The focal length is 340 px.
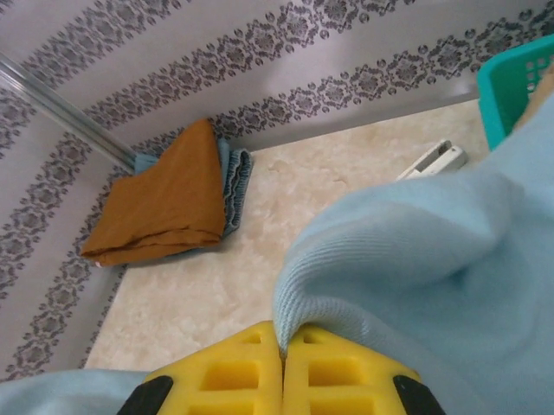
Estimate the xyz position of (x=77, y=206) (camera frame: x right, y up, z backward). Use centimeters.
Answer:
(-45.9, 1.2, -77.7)

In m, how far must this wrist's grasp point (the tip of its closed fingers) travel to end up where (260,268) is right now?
0.48

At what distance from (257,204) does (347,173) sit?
182 millimetres

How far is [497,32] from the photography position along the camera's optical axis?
0.43 m

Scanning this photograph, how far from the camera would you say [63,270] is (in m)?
0.74

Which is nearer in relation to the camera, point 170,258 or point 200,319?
point 200,319

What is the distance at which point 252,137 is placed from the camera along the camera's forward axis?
0.72 meters

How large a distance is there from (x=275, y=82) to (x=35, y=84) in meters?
0.52

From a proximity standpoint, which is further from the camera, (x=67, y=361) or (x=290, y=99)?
(x=67, y=361)

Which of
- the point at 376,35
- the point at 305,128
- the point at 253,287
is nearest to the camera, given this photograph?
the point at 376,35

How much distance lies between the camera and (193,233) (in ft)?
1.93

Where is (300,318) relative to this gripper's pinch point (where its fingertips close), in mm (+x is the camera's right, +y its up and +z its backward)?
(5, 10, 12)

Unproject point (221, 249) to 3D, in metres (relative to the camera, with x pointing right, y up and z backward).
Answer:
(-0.105, -0.072, -0.642)

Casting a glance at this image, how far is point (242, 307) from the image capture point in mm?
547

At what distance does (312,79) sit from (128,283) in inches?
22.57

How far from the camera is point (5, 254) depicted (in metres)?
0.66

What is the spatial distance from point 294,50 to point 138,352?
1.941 ft

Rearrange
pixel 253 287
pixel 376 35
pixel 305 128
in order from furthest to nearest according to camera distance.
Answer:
pixel 305 128, pixel 253 287, pixel 376 35

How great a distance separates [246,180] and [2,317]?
21.13 inches

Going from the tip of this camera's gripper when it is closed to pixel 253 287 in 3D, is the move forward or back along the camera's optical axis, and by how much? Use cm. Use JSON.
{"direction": "forward", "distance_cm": 46.2}

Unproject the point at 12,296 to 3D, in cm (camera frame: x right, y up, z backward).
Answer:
(-51.9, -16.7, -66.1)

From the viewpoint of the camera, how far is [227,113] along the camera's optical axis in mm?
678

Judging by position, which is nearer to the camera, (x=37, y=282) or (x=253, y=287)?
(x=253, y=287)

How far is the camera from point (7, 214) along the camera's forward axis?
0.67 metres

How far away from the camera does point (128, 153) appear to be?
871 millimetres

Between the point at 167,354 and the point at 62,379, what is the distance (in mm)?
325

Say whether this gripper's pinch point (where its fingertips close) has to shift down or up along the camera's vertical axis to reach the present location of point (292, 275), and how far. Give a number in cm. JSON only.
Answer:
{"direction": "up", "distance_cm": 1.9}
